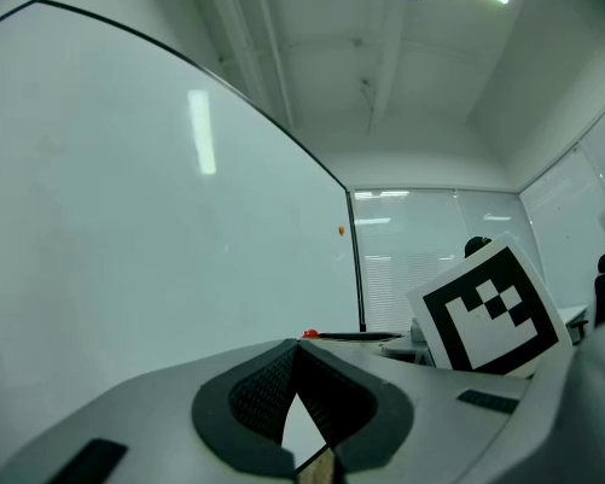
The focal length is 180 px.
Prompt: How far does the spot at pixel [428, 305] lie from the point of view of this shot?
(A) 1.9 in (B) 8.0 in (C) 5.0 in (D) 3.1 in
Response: (D) 3.1 in

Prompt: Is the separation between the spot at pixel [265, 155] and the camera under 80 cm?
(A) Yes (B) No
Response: (A) Yes

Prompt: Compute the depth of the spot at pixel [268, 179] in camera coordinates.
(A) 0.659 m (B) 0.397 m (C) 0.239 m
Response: (B) 0.397 m

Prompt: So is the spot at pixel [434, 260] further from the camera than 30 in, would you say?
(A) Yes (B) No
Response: (A) Yes

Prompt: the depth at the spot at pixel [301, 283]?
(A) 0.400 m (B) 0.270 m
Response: (A) 0.400 m

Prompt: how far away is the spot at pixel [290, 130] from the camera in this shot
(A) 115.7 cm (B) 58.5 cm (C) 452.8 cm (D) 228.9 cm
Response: (D) 228.9 cm

